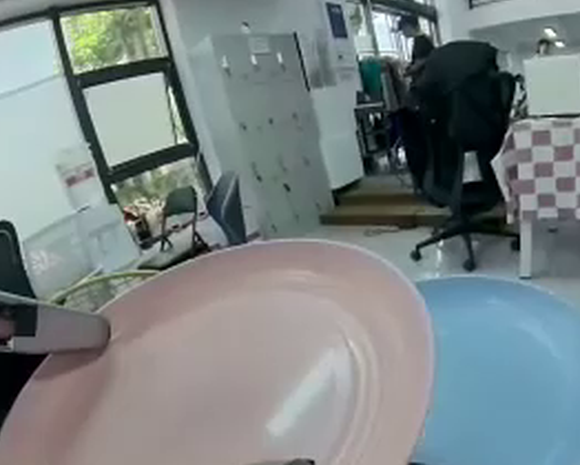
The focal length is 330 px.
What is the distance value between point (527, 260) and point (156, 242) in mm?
2625

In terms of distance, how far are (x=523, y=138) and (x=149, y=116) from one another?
2904mm

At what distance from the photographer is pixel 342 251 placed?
16.1 centimetres

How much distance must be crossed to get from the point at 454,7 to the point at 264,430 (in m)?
6.89

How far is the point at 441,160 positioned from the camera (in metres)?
1.59

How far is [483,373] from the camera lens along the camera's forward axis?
8.69 inches

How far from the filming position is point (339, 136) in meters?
3.39

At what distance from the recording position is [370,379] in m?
0.12

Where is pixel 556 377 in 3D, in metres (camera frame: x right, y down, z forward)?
(0.189, 0.098, 0.176)

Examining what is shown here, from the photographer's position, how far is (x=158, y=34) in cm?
294.1

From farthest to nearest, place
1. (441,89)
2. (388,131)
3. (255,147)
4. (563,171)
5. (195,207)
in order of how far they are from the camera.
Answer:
(388,131), (255,147), (195,207), (441,89), (563,171)

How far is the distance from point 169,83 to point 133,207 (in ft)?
3.79

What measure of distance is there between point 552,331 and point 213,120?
2980mm

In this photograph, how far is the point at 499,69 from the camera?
4.461 ft

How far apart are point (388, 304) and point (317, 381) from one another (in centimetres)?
4.6

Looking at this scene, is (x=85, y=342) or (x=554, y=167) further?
(x=554, y=167)

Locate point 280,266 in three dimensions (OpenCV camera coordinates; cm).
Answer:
(-0.6, 1.8, 18.2)

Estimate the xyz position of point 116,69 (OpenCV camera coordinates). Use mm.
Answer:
(-1485, -1398, 2758)

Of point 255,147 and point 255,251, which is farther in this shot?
point 255,147

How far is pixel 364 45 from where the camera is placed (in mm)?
4580

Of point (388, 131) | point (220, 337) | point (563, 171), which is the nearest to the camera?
point (220, 337)

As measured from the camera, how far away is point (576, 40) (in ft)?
15.41

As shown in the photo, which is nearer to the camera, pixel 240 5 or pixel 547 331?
pixel 547 331
